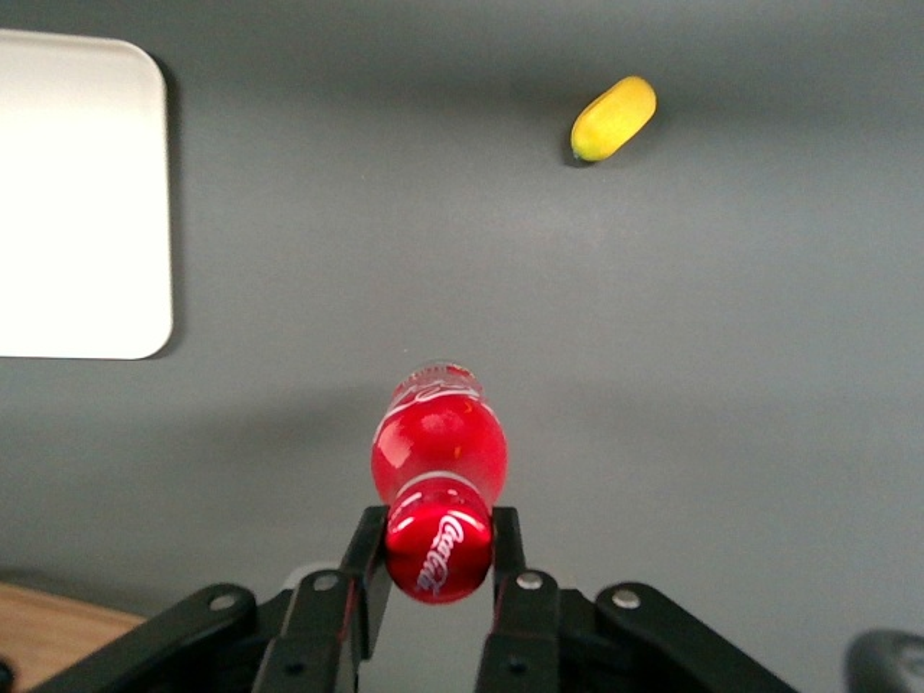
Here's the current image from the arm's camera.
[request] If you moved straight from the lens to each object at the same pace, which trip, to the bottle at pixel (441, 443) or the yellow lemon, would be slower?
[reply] the yellow lemon
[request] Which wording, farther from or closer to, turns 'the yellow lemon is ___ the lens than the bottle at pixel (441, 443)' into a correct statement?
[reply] farther from
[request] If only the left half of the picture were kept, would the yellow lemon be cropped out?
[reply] yes
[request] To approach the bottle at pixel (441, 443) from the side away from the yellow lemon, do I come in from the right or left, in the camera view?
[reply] left
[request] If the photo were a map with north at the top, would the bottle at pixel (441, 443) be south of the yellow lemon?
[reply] yes
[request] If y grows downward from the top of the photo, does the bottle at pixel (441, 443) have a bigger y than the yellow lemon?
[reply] yes
